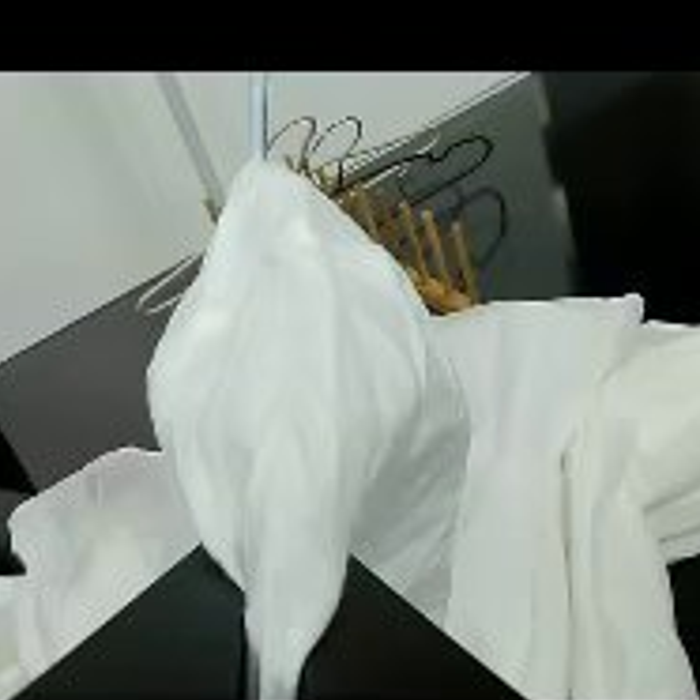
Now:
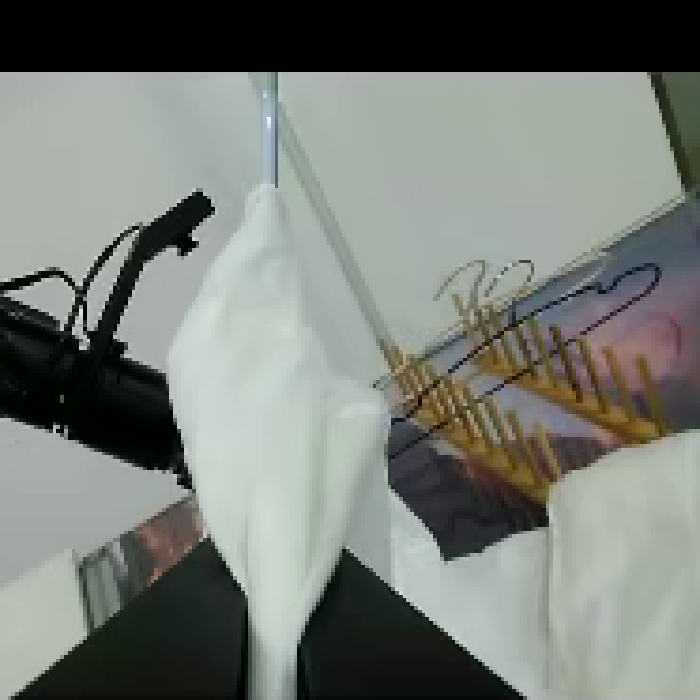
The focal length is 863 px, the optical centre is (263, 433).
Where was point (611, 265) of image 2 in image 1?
[443, 139]
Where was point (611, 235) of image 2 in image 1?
[447, 111]
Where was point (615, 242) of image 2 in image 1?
[449, 118]
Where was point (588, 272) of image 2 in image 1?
[420, 145]
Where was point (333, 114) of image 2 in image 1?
out of view
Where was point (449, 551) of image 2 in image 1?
hidden
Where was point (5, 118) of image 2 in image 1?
out of view
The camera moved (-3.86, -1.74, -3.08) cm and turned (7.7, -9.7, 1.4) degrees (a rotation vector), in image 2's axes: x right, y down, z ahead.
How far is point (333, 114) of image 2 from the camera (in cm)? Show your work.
Same point in image 1: out of view, so can't triangulate
Depth by eye: about 101.5 cm
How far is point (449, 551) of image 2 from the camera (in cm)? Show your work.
Same point in image 1: hidden, so can't triangulate
Depth by eye: about 76.1 cm
